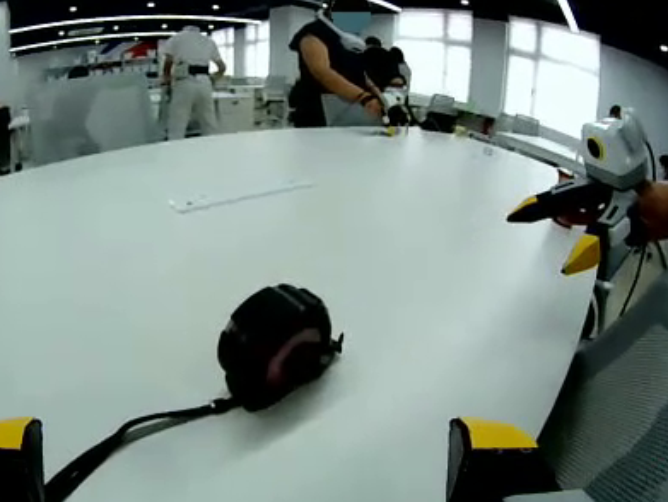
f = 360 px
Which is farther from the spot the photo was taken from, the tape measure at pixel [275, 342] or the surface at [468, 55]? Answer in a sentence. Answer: Of the two, the tape measure at pixel [275, 342] and the surface at [468, 55], the farther is the surface at [468, 55].
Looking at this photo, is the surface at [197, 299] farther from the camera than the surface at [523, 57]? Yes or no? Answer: No.
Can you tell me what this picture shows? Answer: A wide-angle view of a bright office-like room shows a large white table with a black strapped device on it, a hand-held gripper at the right, and people standing in the background.
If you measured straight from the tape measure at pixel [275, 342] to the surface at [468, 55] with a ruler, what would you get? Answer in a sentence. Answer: The Euclidean distance from the tape measure at pixel [275, 342] to the surface at [468, 55] measures 634.5 centimetres.
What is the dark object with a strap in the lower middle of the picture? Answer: It looks like a black tape measure with a wrist strap.
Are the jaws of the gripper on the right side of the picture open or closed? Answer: The yellow-tipped jaws are open, with a gap between them.
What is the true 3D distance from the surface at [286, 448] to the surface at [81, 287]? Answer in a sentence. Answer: The distance from the surface at [286, 448] to the surface at [81, 287] is 30.5 centimetres.
